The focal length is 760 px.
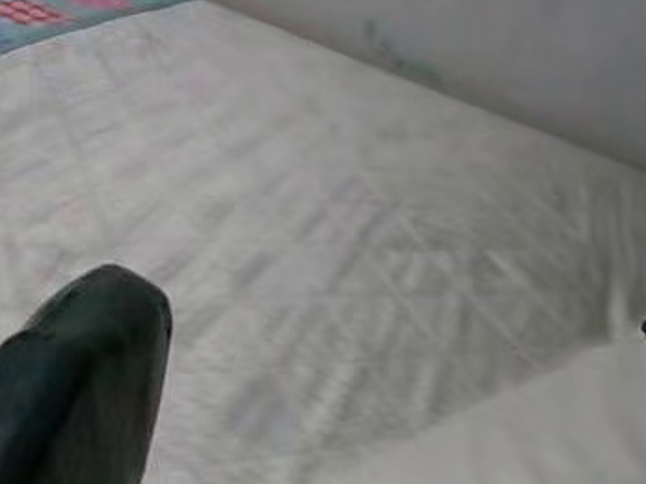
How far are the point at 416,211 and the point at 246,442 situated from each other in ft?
1.55

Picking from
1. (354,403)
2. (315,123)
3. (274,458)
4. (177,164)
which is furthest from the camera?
(315,123)

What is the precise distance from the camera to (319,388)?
64.7 cm

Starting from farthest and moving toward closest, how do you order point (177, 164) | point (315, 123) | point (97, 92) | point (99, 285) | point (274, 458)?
point (315, 123) > point (97, 92) > point (177, 164) > point (274, 458) > point (99, 285)

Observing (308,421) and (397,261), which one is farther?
(397,261)

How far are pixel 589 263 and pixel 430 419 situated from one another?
0.43 meters

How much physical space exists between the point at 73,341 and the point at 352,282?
0.73 metres

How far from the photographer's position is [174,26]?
1.32 metres

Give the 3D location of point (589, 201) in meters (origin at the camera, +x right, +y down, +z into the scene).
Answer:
(0.403, -0.059, 1.148)

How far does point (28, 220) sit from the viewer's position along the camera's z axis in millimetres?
746

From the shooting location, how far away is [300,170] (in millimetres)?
983

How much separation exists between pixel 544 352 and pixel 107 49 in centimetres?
77.4

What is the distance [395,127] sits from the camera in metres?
1.20

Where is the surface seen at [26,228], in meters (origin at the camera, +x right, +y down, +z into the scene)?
(-0.279, -0.012, 0.736)

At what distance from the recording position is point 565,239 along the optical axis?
101.4 centimetres

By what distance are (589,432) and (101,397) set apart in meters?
0.44

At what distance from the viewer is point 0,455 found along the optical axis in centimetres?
6.1

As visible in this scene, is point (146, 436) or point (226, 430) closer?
point (146, 436)

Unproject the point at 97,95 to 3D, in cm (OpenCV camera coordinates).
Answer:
(-29.2, -18.8, 101.8)

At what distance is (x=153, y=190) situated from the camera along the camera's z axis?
33.45 inches

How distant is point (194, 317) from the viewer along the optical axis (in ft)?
2.24

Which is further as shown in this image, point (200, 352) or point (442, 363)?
point (442, 363)

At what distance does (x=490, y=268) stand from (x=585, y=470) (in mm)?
488
